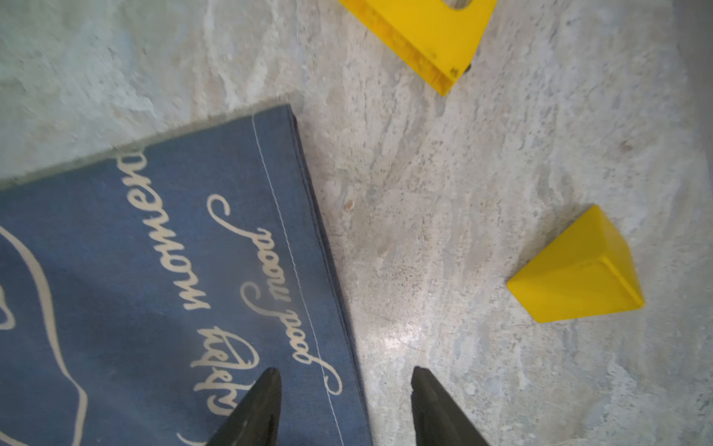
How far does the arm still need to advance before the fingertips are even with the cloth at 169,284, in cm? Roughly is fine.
5 cm

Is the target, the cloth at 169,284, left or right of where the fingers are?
Left

